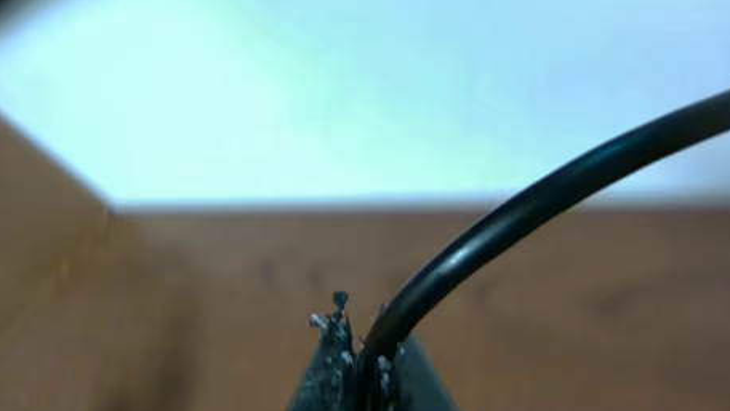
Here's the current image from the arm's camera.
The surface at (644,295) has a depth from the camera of 40 cm.
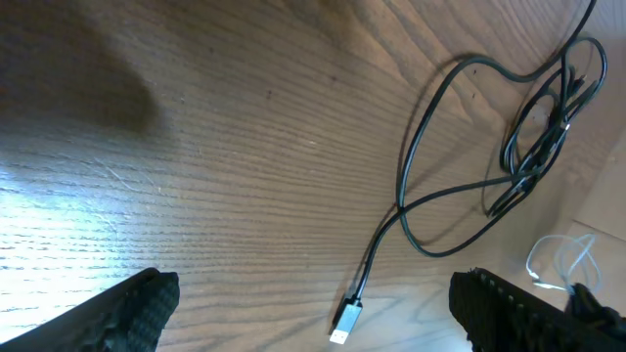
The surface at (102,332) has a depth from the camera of 7 cm.
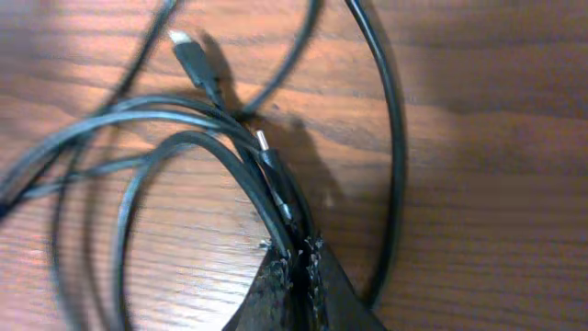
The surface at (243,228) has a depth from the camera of 12 cm.
